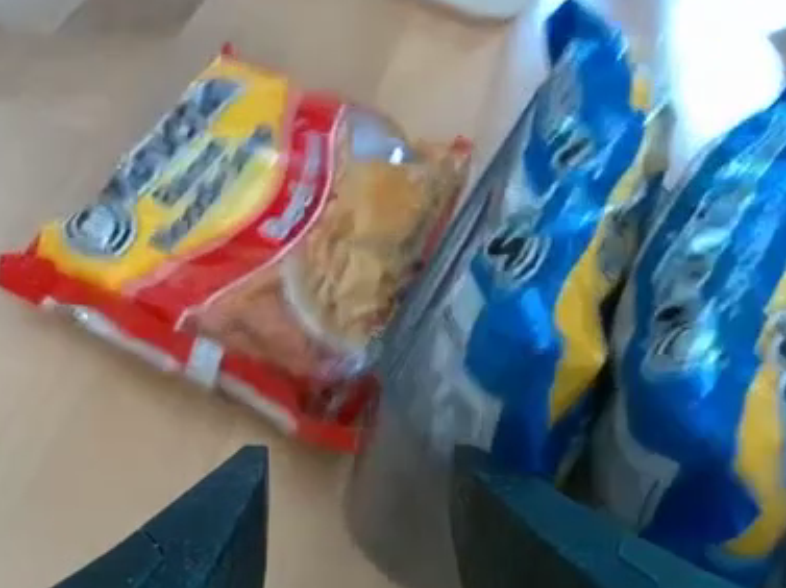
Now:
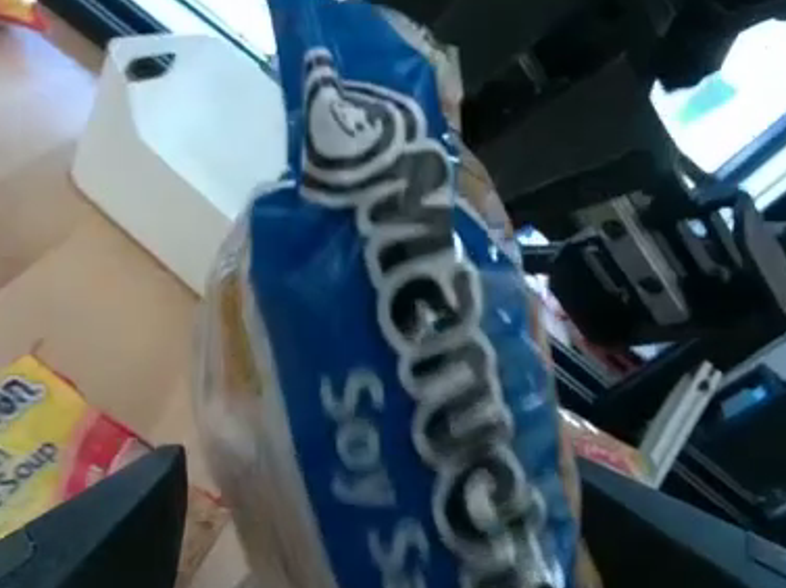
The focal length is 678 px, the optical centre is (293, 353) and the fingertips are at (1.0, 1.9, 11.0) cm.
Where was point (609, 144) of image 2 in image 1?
out of view
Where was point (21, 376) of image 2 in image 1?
[219, 75]
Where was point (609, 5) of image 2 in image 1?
out of view
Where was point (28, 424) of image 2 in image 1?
[236, 113]
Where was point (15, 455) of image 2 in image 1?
[233, 140]
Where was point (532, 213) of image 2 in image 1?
out of view
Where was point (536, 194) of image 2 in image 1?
out of view
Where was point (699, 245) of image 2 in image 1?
out of view
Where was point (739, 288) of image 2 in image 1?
out of view
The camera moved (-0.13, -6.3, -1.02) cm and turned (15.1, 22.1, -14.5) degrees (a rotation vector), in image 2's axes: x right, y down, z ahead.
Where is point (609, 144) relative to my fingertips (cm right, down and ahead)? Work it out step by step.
In image 1: out of view, so can't triangulate
Estimated depth: about 14.5 cm
Right of the camera = (x - centre x) * depth / focal length = (609 - 293) * 14.5 / 678 = 6.8 cm
Down from the camera = (y - centre y) * depth / focal length = (144 - 353) * 14.5 / 678 = -4.5 cm
From the fingertips = (right, down, depth) - fingertips = (6.8, -4.5, 14.5) - (1.0, 1.9, 11.0) = (5.8, -6.4, 3.5) cm
Between the fingers? no
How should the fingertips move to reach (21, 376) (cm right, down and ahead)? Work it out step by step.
In image 1: (219, 75)
Lens distortion: small
Corrected for the turn = (219, 75) rotated by (-15.1, -22.1, 14.5) degrees = (3, 207)
Shift in y = 207 - 376 = -169 px
Pixels from centre = 207 - 353 = -146 px
Depth = (focal length * move down - pixels from centre * move ahead) / shift = (678 * (-6.3) - (-146) * (-1.02)) / (-169) = (-4271.4 - 148.92) / (-169) = -4420.32 / (-169) = 26.2 cm
Right of the camera = (x - centre x) * depth / focal length = (21 - 293) * 26.2 / 678 = -10.5 cm
Down from the camera = (y - centre y) * depth / focal length = (376 - 353) * 26.2 / 678 = 0.9 cm
From the fingertips = (right, down, depth) - fingertips = (-10.5, 0.9, 26.2) - (1.0, 1.9, 11.0) = (-11.5, -1.0, 15.2) cm
Between the fingers? no
